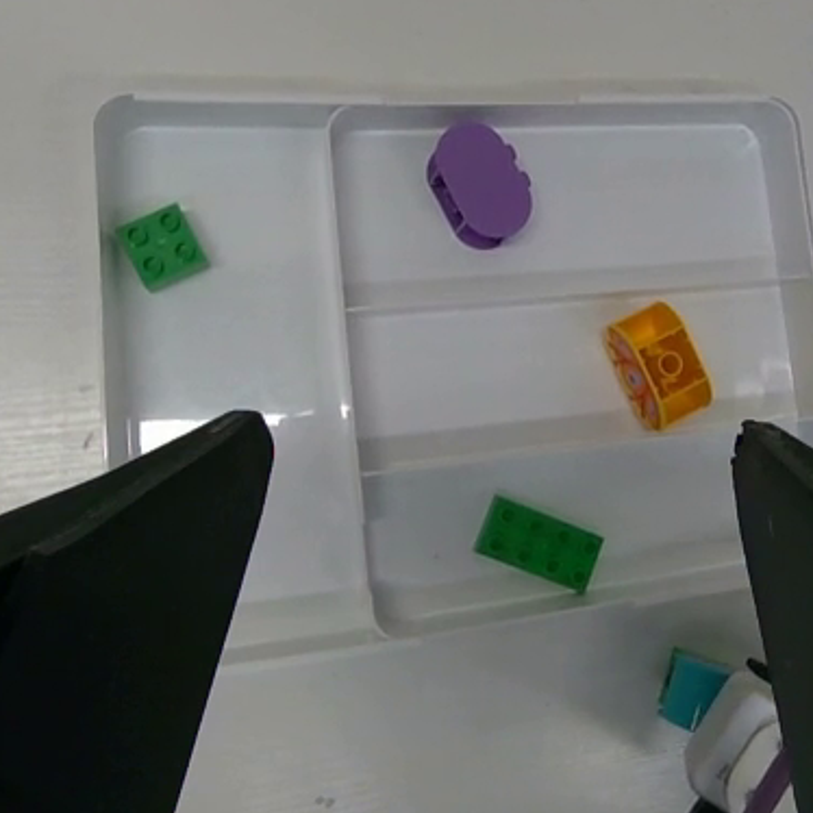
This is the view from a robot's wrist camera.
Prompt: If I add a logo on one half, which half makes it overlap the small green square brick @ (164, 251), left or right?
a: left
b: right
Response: a

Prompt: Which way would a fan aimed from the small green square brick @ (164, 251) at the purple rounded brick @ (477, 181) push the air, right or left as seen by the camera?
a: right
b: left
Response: a

